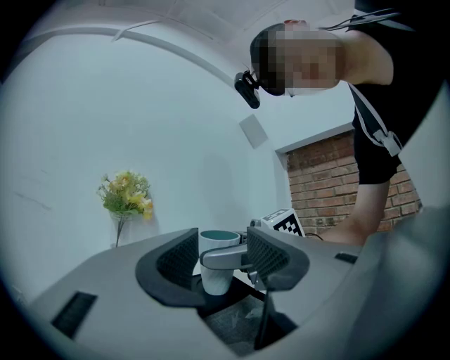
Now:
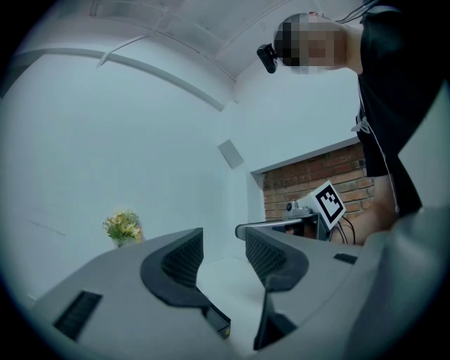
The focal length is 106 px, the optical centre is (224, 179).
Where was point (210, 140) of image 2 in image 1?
[231, 116]
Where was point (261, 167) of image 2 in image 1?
[285, 145]
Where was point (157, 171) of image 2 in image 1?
[176, 136]
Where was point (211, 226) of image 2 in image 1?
[235, 208]
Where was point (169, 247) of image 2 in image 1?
on the gripper
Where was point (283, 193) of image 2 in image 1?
[310, 172]
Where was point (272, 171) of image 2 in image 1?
[297, 150]
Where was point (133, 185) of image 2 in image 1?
[146, 148]
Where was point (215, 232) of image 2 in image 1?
[239, 215]
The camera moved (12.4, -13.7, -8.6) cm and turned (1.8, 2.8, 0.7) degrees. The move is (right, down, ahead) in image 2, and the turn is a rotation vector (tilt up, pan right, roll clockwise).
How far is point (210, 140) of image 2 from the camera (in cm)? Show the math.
Match in image 1: (231, 116)
Lens distortion: too large to triangulate
Estimated depth ≈ 83.4 cm
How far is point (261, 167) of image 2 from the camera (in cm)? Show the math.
Match in image 1: (285, 145)
Lens distortion: too large to triangulate
Estimated depth ≈ 75.4 cm
